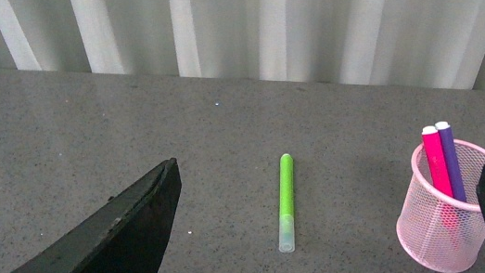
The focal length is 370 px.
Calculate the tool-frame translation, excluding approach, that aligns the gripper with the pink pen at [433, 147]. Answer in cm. right: 11.5 cm / down: 13.0 cm
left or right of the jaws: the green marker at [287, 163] left
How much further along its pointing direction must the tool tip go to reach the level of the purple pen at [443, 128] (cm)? 19.0 cm
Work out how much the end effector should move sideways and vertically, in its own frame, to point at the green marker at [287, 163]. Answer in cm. left: 1.5 cm / down: 23.4 cm
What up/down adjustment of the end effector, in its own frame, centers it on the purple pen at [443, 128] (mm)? down: 117 mm
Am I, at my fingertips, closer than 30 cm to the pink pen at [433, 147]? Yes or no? yes
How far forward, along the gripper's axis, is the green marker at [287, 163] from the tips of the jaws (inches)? 11.1 in
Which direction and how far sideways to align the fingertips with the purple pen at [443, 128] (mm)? right: 125 mm
